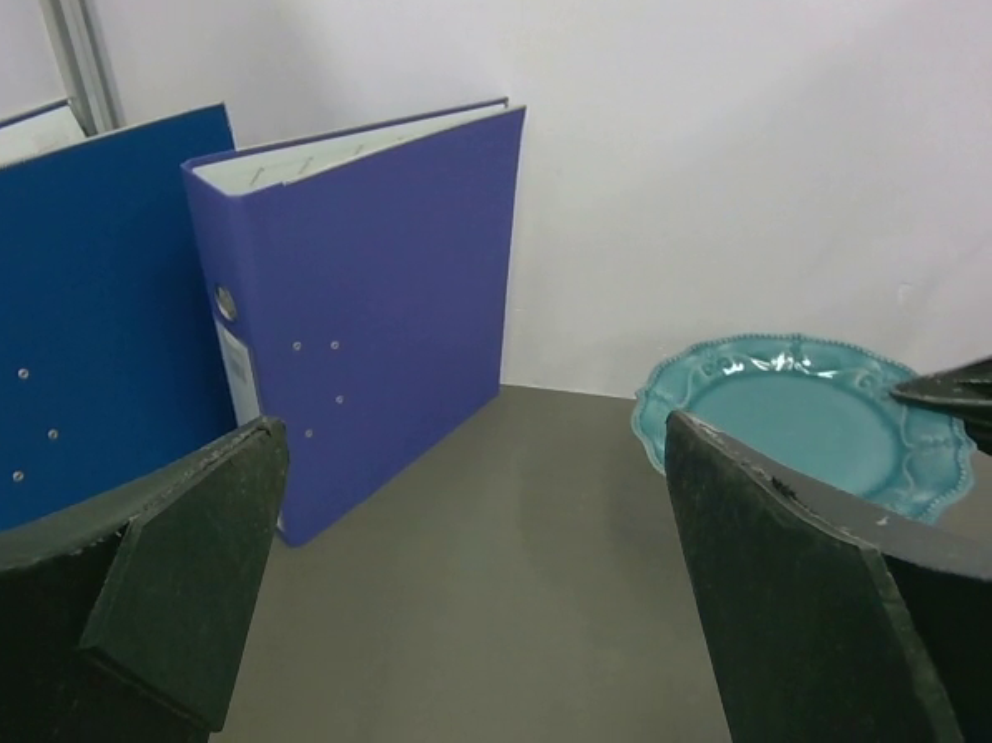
The along-axis distance from the fingertips to the teal plate at pixel [805, 401] works out to 7 in.
To line up with the teal plate at pixel [805, 401], the gripper must shift right.
